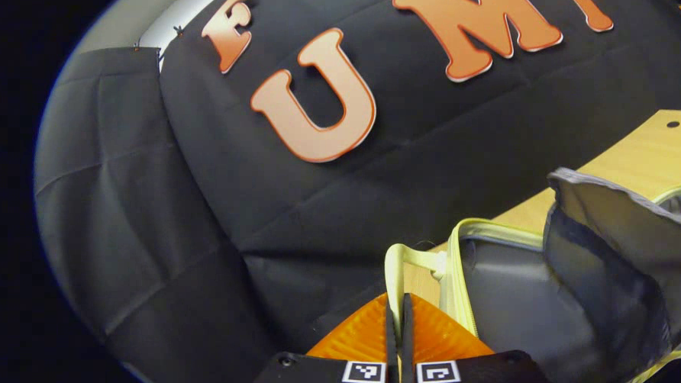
point [243, 27] farther than point [522, 84] by - 0.154 m
point [314, 256] distance to camera - 0.713 m
closer: point [353, 196] or point [398, 88] - point [398, 88]
